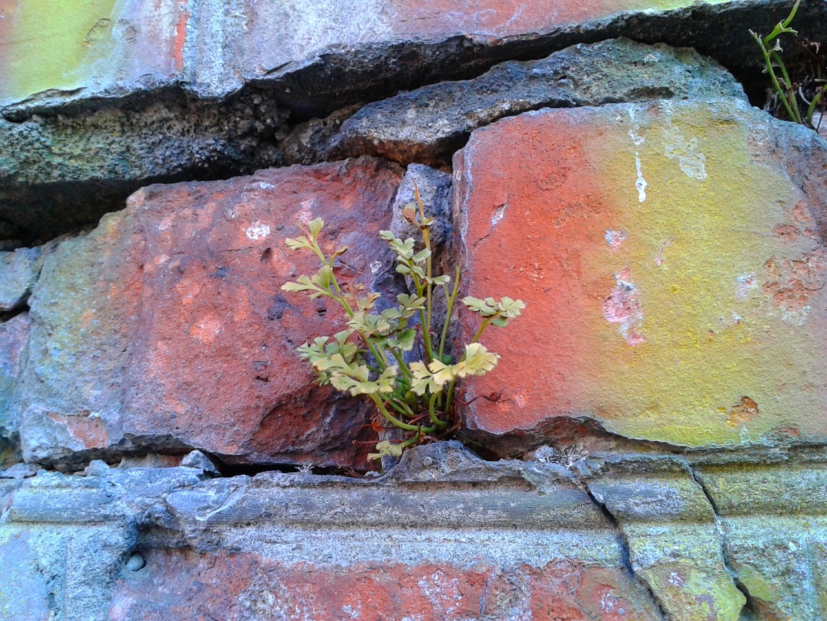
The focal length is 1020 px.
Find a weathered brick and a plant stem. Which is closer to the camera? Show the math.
Weathered brick: pixel (203, 321), depth ≈ 26.4 cm
Plant stem: pixel (428, 248), depth ≈ 23.5 cm
Depths: 23.5 < 26.4
Closer to the camera: plant stem
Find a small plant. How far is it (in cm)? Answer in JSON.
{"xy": [398, 339], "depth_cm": 22.9}
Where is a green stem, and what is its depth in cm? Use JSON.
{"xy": [472, 341], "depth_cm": 22.4}
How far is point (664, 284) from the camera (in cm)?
23.2
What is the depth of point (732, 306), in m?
0.228
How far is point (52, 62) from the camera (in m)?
0.294
